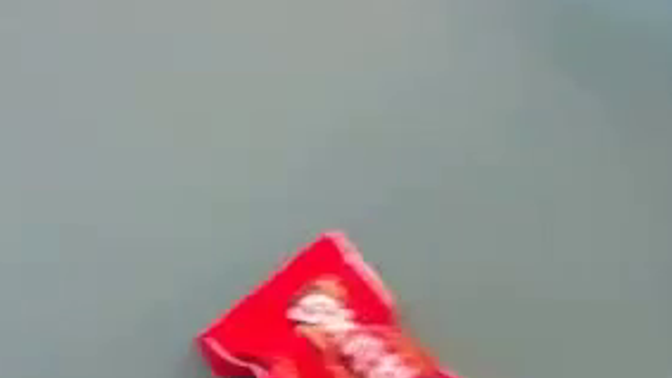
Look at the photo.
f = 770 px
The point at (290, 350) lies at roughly 0.224 metres from the camera.
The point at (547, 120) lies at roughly 0.331 metres from the camera.
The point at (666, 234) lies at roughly 0.299 metres from the camera.
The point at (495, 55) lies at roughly 0.353 metres from the camera.
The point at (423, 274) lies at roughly 0.263 metres from the camera.
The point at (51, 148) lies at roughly 0.271 metres from the camera.
